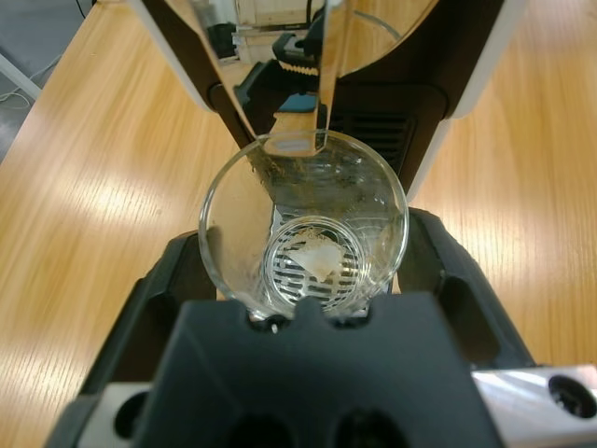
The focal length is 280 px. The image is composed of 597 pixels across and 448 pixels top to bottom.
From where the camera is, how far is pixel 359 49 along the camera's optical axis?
2.88 inches

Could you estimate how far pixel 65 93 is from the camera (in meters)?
0.306

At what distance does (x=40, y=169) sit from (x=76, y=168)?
47 mm

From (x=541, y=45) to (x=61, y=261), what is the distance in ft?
1.508

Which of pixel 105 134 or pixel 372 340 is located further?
pixel 105 134

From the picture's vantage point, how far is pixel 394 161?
0.124 metres

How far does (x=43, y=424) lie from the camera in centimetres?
19.5

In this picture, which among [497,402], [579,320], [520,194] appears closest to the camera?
[497,402]

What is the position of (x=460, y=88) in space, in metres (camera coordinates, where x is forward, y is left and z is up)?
(0.083, -0.047, 0.047)

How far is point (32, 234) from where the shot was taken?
0.251 m

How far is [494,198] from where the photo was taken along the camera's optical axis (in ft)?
0.653

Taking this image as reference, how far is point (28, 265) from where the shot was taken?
0.240 m

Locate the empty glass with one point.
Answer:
(304,228)

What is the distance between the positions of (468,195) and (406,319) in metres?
0.187

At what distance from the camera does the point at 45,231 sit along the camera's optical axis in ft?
0.818

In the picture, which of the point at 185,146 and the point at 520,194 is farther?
the point at 185,146

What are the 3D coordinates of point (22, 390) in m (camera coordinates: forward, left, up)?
(0.205, 0.219, -0.115)

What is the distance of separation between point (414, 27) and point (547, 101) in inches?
9.09
